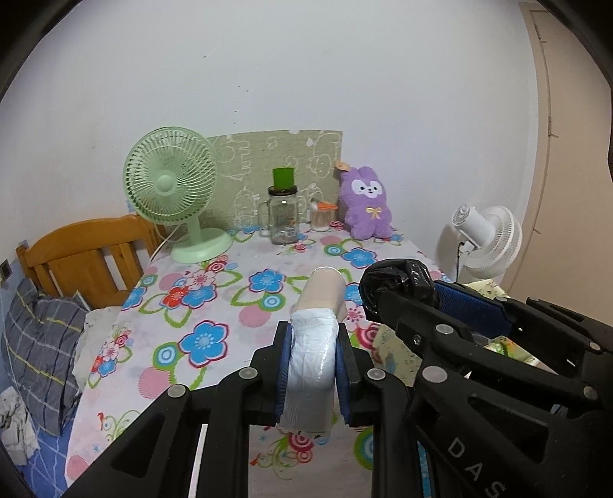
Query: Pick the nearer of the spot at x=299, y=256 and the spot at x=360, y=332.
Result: I'd say the spot at x=360, y=332.
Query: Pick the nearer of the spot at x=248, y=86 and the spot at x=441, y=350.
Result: I'd say the spot at x=441, y=350.
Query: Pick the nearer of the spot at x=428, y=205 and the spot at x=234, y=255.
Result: I'd say the spot at x=234, y=255.
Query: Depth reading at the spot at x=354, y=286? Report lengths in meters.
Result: Looks like 0.442m.
